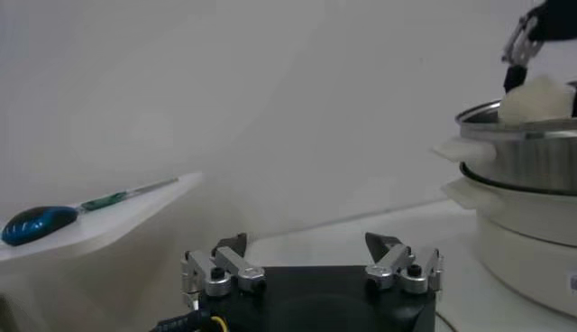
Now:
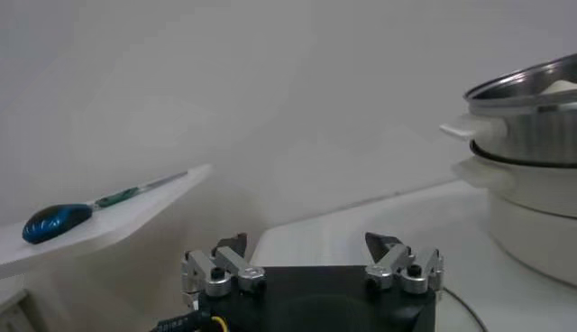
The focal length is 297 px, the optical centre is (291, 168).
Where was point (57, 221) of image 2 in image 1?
[39, 223]
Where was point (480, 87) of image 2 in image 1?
[471, 110]
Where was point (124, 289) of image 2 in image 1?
[106, 295]
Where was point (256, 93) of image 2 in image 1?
[252, 103]
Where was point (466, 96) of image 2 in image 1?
[457, 119]
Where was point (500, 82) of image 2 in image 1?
[491, 107]
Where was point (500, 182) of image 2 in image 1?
[488, 205]
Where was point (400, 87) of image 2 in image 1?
[394, 106]
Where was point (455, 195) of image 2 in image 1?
[444, 214]
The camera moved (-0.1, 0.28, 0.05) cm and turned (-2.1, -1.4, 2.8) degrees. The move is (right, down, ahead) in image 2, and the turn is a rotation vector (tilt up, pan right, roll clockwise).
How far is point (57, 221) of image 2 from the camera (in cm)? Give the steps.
Same point in image 1: (39, 223)
Lens distortion: small
Corrected for the turn = (39, 223) rotated by (2.1, 1.4, -2.8) degrees = (55, 223)
Disparity in x = 55 - 57 = -2 px, too small to triangulate
Depth ≈ 40.2 cm
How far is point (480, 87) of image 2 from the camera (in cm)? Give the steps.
Same point in image 1: (471, 110)
Lens distortion: small
Corrected for the turn = (471, 110) rotated by (2.1, 1.4, -2.8) degrees = (479, 88)
Disparity in x = 479 - 480 = -1 px, too small to triangulate
Depth ≈ 42.7 cm
